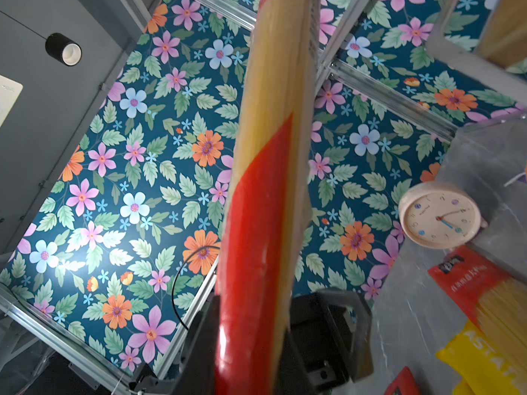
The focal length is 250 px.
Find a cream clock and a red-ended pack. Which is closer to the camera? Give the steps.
Cream clock: at (440, 215), depth ≈ 48.2 cm
Red-ended pack: at (467, 275), depth ≈ 41.0 cm
Compare the depths: 41.0 < 48.2
Answer: red-ended pack
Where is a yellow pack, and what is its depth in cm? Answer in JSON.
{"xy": [487, 372], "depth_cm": 32.9}
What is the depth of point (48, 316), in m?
0.727
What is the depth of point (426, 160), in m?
0.737
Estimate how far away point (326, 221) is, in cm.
73.6
